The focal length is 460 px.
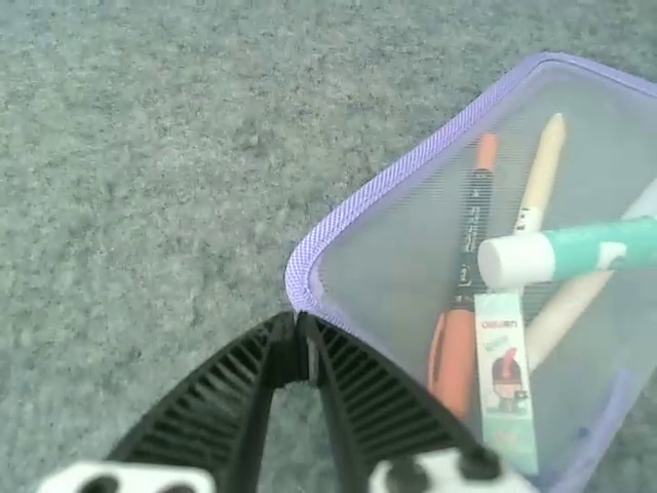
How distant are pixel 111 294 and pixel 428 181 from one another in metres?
0.153

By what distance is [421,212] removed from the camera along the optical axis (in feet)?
0.721

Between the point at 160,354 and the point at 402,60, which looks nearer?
the point at 160,354

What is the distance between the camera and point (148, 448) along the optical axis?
8.0cm

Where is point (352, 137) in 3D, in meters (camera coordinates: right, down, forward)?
(0.014, -0.057, 0.242)

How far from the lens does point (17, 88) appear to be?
244mm

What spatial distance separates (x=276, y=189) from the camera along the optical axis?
8.72 inches

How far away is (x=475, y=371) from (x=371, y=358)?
0.090 metres

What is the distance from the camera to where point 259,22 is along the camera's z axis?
0.284 meters

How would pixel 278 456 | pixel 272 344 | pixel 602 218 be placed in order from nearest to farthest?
pixel 272 344 < pixel 278 456 < pixel 602 218

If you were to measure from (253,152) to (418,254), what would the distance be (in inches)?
3.78

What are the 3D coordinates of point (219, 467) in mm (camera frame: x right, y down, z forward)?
(-18, 37, 77)

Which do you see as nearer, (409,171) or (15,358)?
(15,358)

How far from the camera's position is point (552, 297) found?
199mm

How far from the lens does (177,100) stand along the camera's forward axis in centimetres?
24.7

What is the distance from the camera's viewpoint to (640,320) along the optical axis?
199 millimetres

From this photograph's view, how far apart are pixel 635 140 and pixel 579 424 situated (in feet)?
0.541

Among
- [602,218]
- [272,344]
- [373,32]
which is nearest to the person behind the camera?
[272,344]

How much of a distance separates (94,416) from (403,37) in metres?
0.259

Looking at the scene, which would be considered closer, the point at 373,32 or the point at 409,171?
the point at 409,171

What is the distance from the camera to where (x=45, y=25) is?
0.270 meters

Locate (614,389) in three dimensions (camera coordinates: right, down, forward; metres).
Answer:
(0.113, 0.056, 0.183)

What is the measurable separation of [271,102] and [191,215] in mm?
81
